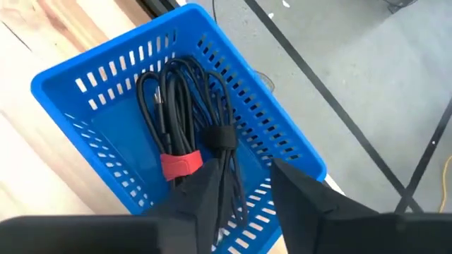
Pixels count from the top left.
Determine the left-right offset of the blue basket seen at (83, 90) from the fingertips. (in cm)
10 centimeters to the left

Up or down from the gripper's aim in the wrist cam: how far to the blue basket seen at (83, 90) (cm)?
3 centimeters up

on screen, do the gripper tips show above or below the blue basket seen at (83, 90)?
below

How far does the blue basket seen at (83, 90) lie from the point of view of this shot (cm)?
roughly 15 centimeters

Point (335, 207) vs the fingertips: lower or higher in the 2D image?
lower

